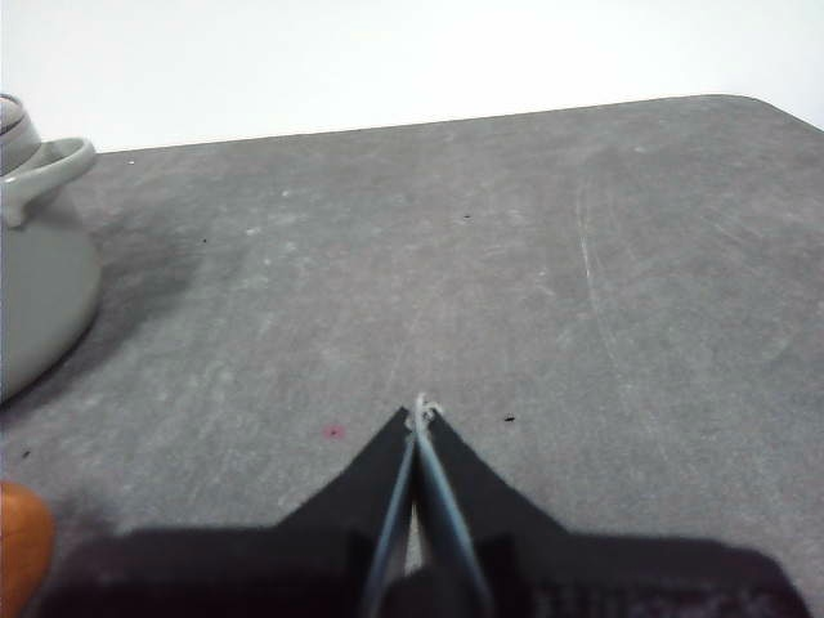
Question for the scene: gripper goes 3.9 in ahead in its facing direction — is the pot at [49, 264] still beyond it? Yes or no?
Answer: yes
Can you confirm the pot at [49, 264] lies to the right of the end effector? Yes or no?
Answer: no
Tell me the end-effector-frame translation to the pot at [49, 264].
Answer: left: 8.3 in, down: 1.0 in, forward: 8.0 in
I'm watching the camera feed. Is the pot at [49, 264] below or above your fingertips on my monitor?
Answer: above
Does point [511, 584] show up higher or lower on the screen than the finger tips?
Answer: lower
